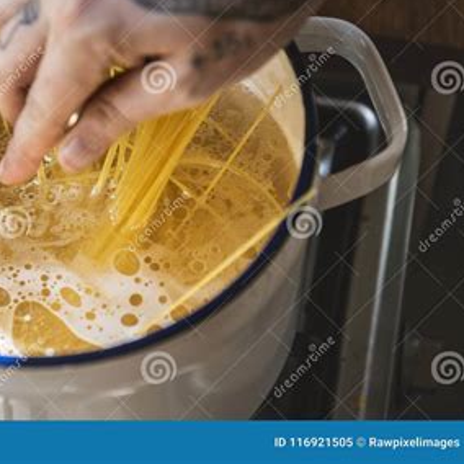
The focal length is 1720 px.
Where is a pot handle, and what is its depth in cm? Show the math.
Location: (378, 95)
Opposite edges: (345, 22), (371, 190)
Apparent span = √((371 − 345)² + (190 − 22)²) = 170 px
Real span ≈ 7.9 cm
Distance from the camera = focal length × real span / apparent span = 1720 × 7.9 / 170 = 79.9 cm
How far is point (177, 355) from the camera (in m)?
0.717
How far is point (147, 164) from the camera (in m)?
0.800
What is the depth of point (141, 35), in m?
0.723
